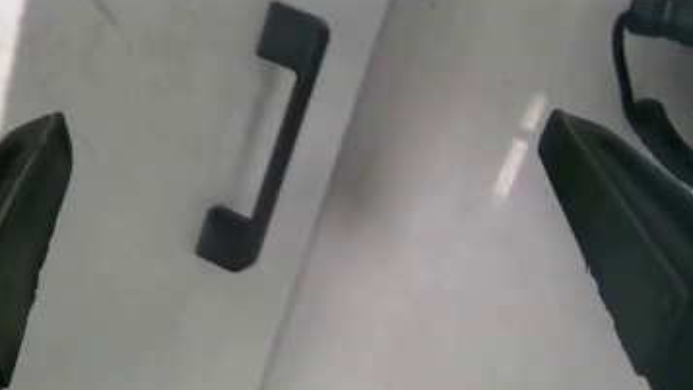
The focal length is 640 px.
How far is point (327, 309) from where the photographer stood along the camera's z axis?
710 mm

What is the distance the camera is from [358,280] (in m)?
0.694

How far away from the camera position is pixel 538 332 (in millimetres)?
624

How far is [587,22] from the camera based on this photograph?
591 millimetres

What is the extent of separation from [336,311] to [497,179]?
22.4cm

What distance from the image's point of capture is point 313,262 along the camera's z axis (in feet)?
2.341

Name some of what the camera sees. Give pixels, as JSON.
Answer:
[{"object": "matt black handle", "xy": [288, 140]}]

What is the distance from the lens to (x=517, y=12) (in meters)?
0.614

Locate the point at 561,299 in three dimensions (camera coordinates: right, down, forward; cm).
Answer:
(19.4, 9.6, 61.4)

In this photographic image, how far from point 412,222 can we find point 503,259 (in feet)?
0.311

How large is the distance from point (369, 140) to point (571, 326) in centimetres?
26.2

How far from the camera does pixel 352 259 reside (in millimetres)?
694

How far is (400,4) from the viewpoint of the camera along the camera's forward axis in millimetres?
653

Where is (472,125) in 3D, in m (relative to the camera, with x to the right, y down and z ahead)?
(0.120, -0.069, 0.636)
